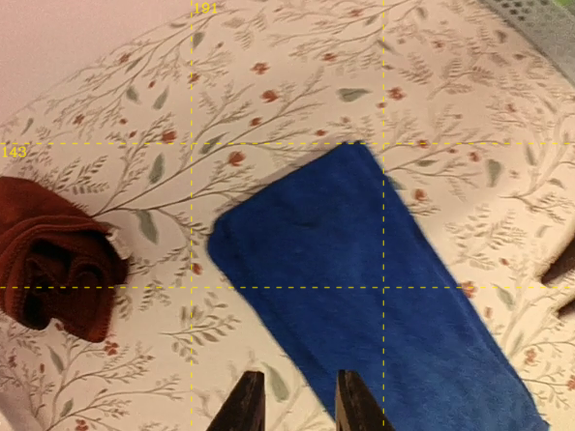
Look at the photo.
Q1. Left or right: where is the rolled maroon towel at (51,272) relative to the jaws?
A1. Left, judging by the image.

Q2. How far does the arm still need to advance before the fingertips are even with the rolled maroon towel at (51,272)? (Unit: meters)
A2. Approx. 0.105 m.

